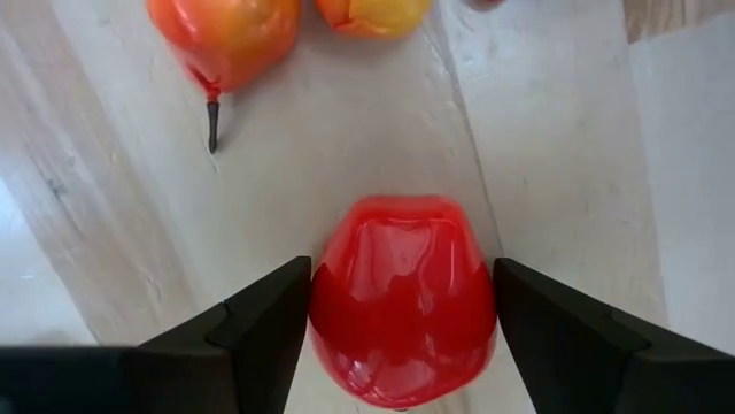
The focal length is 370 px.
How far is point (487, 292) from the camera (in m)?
0.099
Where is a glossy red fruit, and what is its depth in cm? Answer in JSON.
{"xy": [402, 300], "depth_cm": 9.1}
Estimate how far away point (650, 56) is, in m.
0.097
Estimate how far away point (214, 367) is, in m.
0.053
